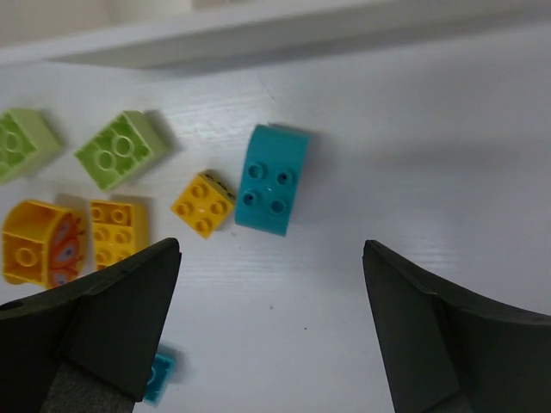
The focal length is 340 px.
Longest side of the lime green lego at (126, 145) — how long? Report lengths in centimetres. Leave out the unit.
5.1
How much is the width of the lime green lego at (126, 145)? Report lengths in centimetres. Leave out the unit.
3.3
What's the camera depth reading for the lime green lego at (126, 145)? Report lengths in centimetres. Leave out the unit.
21.5
